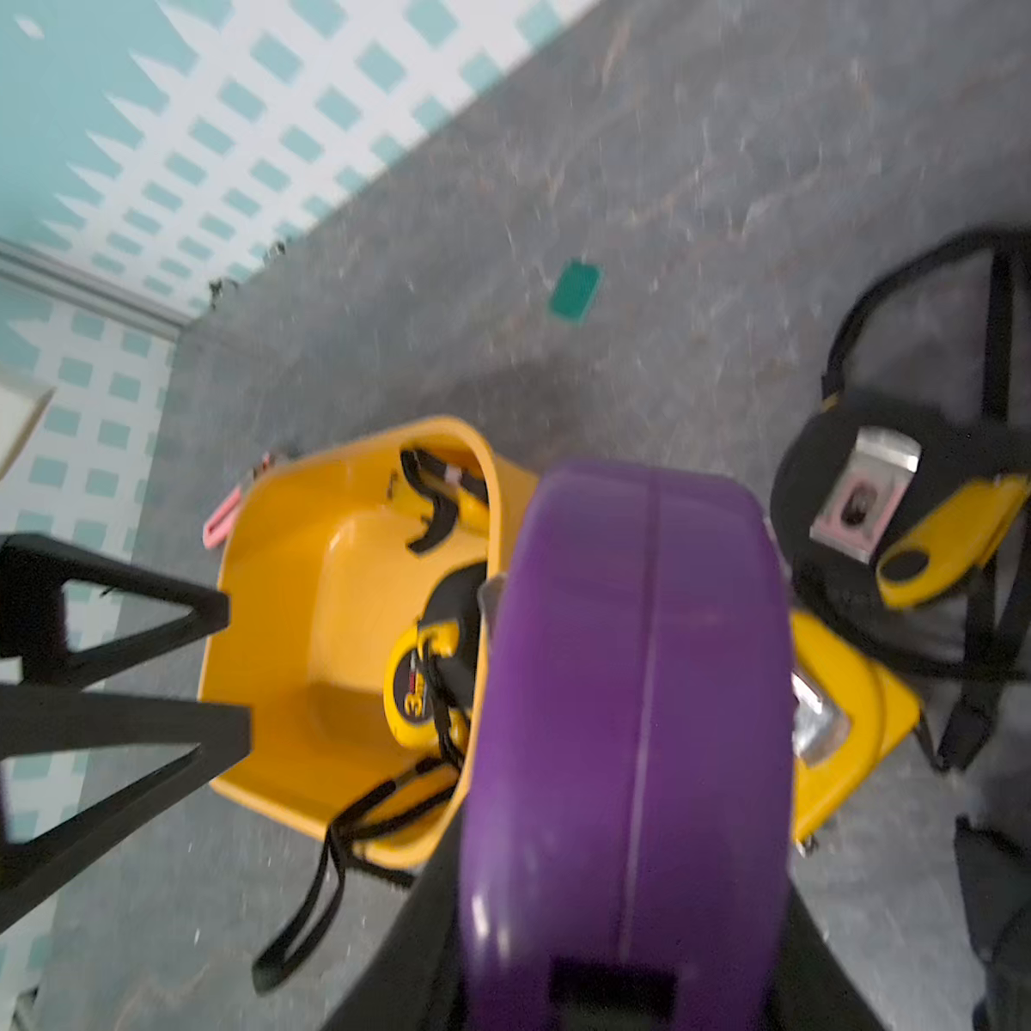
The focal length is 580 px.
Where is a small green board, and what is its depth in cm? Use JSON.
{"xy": [582, 277], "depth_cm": 31.0}
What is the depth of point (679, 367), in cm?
26.0
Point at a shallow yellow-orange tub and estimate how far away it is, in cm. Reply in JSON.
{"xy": [324, 577], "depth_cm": 39.9}
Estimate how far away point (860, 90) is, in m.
0.233
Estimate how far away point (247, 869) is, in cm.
39.4
